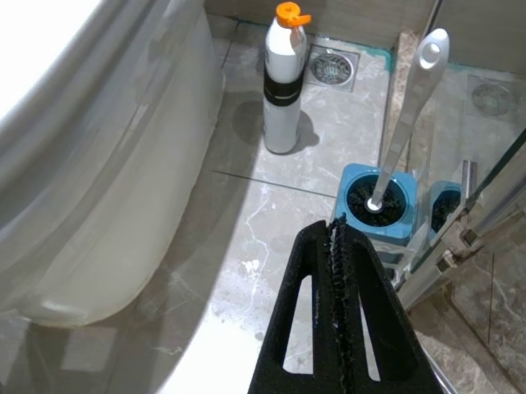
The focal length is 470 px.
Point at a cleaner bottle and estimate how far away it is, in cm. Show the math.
Position in the image: (287, 40)
Edge pixels: (264, 75), (302, 79)
Span in the image = sqrt((302 - 264)^2 + (79 - 75)^2) = 38 px
Actual span ≈ 5.3 cm
Depth = focal length * actual span / span in the image = 470 * 5.3 / 38 = 65.6 cm
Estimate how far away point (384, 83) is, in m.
0.867
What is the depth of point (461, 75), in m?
0.852
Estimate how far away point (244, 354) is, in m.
0.656
